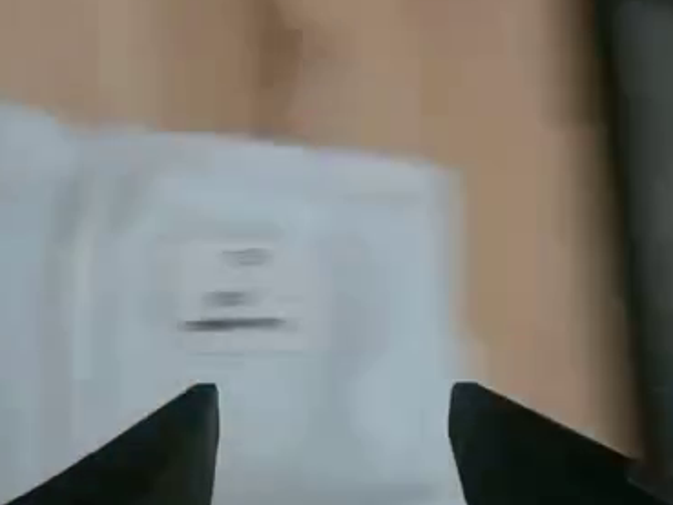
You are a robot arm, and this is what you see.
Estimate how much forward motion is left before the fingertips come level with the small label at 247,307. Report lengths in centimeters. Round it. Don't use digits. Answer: Nine centimetres
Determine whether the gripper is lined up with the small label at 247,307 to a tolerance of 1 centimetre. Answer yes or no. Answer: No
